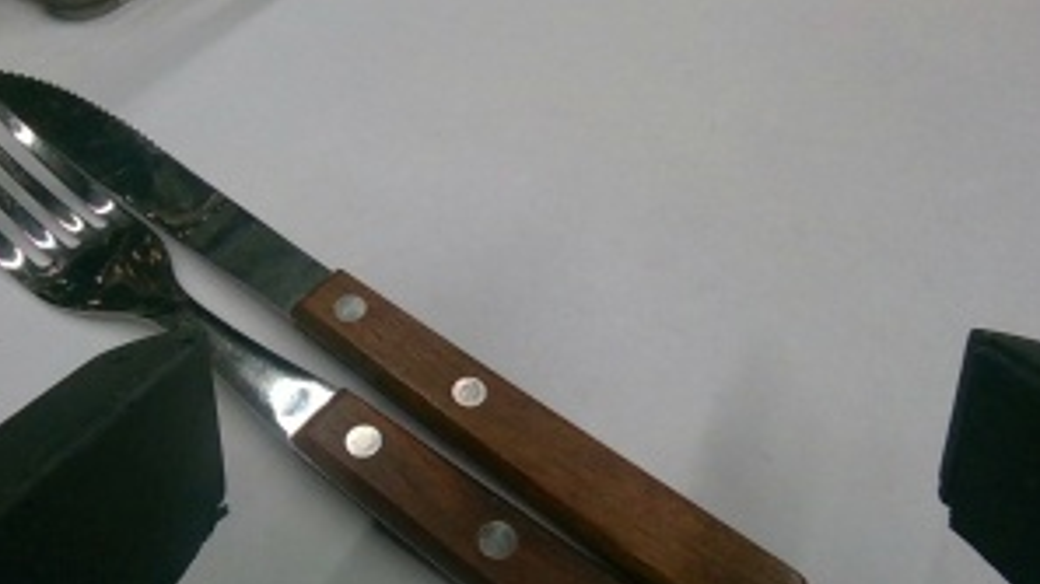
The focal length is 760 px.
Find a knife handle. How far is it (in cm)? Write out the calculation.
Pixel: (674, 547)
Edge pixels: (527, 497), (573, 427)
Span in pixels = sqrt((573 - 527)^2 + (497 - 427)^2) = 84 px
Actual span: about 1.4 cm
Depth = focal length * actual span / span in pixels = 760 * 1.4 / 84 = 12.7 cm
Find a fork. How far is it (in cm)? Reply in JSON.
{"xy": [82, 253], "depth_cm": 14.7}
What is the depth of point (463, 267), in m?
0.16
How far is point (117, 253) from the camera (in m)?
0.15
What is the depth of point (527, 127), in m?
0.18
